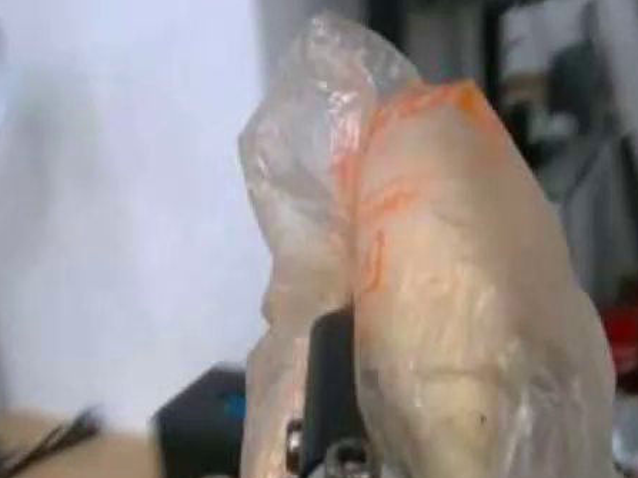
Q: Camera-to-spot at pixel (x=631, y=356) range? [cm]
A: From the viewpoint of this photo, the spot at pixel (x=631, y=356) is 248.4 cm away.
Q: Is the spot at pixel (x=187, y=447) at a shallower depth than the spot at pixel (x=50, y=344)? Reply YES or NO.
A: YES.
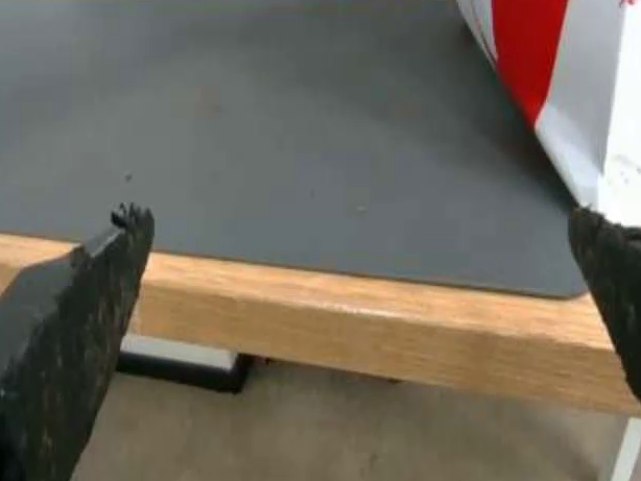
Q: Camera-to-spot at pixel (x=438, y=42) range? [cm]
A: From the viewpoint of this photo, the spot at pixel (x=438, y=42) is 42.1 cm away.
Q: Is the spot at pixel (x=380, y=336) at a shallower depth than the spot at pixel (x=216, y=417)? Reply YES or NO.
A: YES.
